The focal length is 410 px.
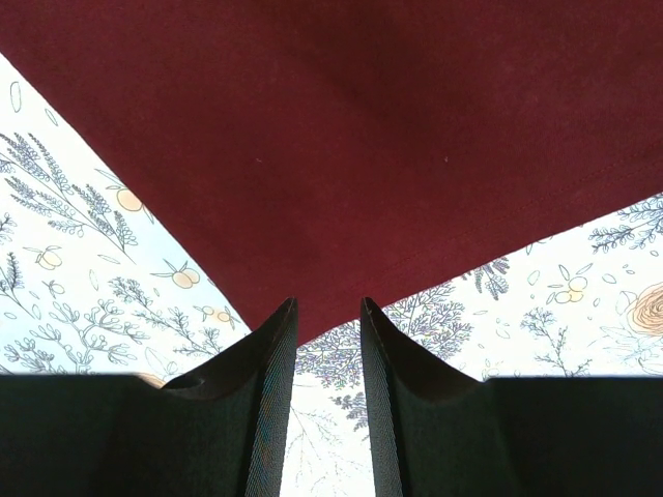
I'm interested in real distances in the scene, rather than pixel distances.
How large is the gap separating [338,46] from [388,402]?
12.2 cm

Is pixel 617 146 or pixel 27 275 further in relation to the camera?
pixel 27 275

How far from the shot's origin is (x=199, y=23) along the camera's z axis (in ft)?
0.459

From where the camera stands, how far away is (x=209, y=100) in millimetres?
155

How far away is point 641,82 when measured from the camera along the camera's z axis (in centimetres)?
14.3

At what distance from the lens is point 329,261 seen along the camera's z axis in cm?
19.5

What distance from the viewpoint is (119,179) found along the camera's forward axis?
0.578 feet

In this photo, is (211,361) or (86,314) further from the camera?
(86,314)

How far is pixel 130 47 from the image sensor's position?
0.145 m

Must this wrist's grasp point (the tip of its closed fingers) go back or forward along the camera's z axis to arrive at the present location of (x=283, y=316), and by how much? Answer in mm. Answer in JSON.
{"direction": "back", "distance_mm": 27}

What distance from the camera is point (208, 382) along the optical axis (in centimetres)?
7.4

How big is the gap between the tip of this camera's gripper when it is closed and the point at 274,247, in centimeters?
5.4

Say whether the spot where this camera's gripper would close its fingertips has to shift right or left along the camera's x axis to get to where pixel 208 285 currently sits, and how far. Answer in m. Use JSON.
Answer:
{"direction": "left", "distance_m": 0.062}

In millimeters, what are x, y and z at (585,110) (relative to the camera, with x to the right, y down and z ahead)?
(94, -53, 149)

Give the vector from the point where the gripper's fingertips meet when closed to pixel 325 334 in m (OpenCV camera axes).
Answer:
(-0.002, 0.026, 0.076)

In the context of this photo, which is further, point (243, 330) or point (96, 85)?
point (243, 330)

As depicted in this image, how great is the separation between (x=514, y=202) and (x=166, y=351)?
20.4cm

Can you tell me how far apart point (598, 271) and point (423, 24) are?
14.2 centimetres

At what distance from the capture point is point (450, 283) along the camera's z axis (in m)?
0.202

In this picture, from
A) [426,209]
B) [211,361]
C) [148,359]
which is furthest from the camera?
[148,359]

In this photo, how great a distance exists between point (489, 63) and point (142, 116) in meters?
0.132

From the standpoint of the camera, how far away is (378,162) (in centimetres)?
16.6

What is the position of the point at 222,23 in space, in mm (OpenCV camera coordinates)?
(-38, -80, 140)

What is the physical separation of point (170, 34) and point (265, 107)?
40 millimetres

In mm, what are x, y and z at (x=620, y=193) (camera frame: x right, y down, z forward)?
(119, -25, 166)

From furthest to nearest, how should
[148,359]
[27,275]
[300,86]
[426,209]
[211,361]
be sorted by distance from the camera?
[148,359], [27,275], [426,209], [300,86], [211,361]
